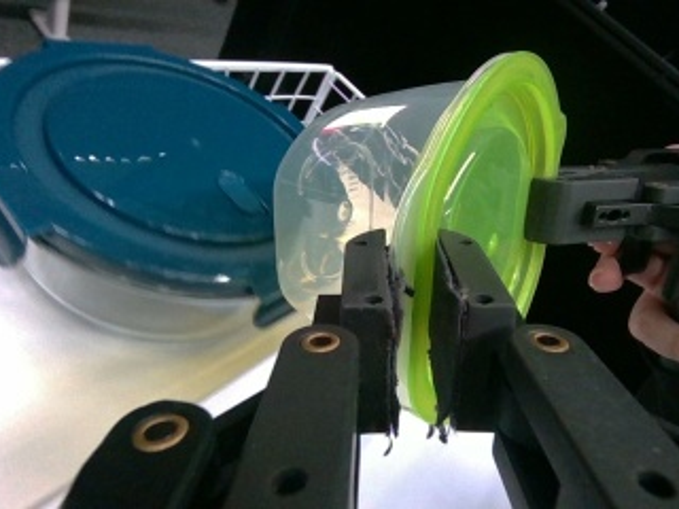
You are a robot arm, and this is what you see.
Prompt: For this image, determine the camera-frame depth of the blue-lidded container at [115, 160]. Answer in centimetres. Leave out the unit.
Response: 18.0

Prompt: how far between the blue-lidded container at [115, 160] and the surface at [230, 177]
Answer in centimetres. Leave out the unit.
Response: 4.5

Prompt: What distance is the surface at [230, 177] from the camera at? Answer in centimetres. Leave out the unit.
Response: 20.5

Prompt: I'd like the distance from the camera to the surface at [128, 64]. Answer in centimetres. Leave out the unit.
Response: 22.3

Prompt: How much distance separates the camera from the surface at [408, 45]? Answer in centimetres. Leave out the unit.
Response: 122.3

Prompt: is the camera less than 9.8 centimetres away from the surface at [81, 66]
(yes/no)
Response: no

